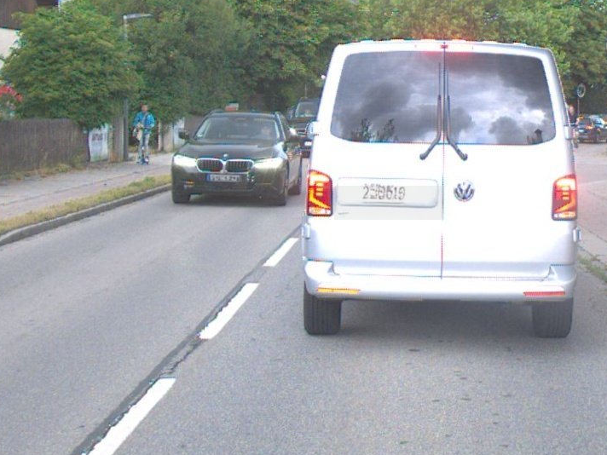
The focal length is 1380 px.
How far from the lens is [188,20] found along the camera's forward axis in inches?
1725

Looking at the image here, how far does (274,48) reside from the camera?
187ft

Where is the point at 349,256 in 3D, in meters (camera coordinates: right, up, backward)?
(0.29, -0.18, -8.79)

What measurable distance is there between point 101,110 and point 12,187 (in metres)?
8.42

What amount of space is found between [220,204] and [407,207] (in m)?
14.2

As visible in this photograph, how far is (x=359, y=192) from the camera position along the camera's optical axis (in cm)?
880

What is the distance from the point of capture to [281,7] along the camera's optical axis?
5613 centimetres

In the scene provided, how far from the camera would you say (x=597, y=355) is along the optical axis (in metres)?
8.70

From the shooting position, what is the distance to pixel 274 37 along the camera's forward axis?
5648 cm

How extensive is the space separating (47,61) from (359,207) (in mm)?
24658

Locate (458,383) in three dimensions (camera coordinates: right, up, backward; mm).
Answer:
(891, -852, -7950)

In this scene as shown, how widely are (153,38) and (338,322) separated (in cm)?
3537

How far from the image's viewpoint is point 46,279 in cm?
1278

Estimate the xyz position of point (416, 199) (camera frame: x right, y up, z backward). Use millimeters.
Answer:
(721, 169, -8765)

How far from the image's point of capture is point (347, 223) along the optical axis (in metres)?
8.81

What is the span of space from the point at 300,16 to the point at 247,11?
266 cm

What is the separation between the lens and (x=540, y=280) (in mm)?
8662
